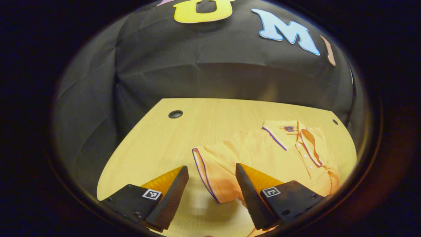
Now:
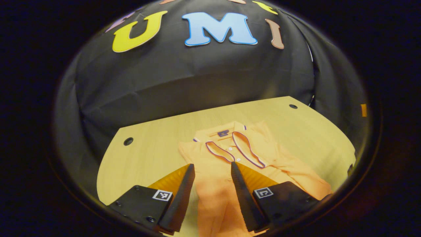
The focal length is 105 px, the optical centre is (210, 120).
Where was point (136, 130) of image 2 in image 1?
[188, 105]
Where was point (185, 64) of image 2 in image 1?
[258, 51]
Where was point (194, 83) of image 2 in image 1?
[264, 72]
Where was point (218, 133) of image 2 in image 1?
[285, 128]
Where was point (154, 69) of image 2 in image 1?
[225, 47]
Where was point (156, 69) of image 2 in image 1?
[228, 47]
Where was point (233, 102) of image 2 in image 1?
[291, 102]
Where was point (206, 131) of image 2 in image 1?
[275, 123]
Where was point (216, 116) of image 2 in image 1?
[279, 110]
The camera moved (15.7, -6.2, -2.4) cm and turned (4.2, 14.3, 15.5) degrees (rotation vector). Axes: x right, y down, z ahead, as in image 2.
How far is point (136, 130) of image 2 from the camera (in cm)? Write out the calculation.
Match in image 1: (188, 105)
Lens distortion: too large to triangulate
Depth by eye ≈ 45.8 cm
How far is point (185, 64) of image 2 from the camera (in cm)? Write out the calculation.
Match in image 1: (258, 51)
Lens distortion: too large to triangulate
Depth by eye ≈ 45.1 cm
